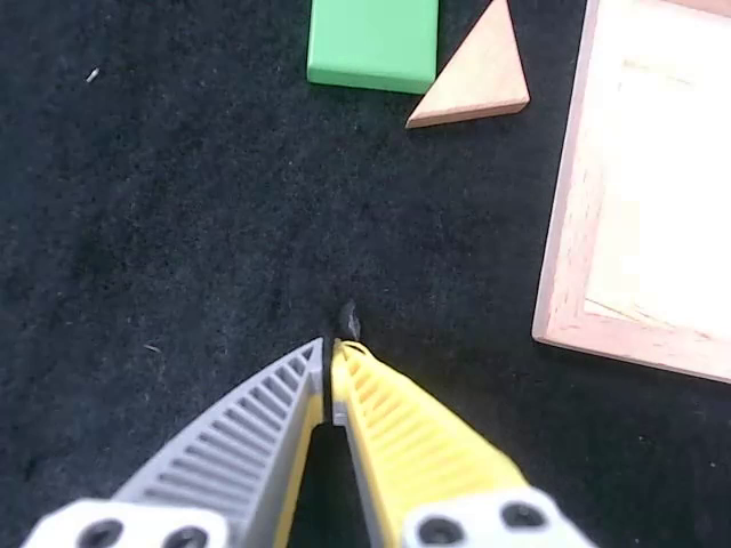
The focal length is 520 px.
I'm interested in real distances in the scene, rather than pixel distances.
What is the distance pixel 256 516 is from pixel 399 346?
0.229ft

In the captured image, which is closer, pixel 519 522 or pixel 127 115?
pixel 519 522

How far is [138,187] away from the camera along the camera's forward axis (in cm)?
13.9

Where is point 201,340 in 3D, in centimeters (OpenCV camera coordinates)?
(-4.0, 1.9, 13.5)

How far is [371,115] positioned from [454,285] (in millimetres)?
53

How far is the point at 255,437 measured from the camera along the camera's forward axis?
0.093 meters

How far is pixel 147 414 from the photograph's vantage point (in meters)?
0.132

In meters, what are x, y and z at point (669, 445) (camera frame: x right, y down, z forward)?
(0.086, 0.049, 0.142)

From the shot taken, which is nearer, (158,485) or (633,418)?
(158,485)

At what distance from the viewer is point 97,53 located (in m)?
0.142

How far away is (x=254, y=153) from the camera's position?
5.61 inches

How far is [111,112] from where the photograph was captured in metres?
0.141

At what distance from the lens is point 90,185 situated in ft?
0.453

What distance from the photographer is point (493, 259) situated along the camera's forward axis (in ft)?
0.472

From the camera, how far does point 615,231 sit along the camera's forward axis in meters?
0.145

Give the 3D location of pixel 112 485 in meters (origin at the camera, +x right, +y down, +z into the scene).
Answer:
(-0.060, 0.054, 0.130)

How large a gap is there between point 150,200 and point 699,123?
157 mm

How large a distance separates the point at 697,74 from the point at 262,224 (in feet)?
0.441

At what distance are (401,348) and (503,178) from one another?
0.183ft

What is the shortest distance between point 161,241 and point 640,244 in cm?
13.1

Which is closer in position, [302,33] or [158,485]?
[158,485]
